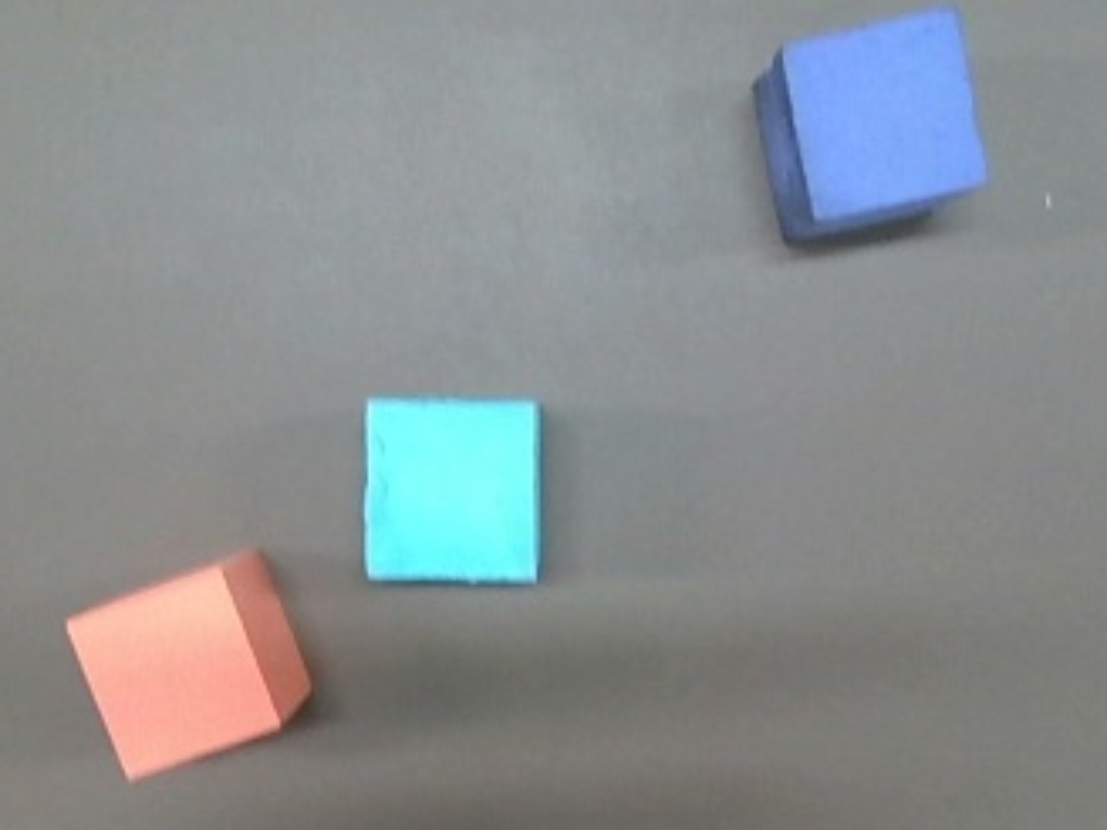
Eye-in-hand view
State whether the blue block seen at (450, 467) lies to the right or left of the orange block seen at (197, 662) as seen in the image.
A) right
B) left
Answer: A)
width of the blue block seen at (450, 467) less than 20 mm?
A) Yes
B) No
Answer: B)
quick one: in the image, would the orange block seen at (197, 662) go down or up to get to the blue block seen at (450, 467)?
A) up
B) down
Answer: A)
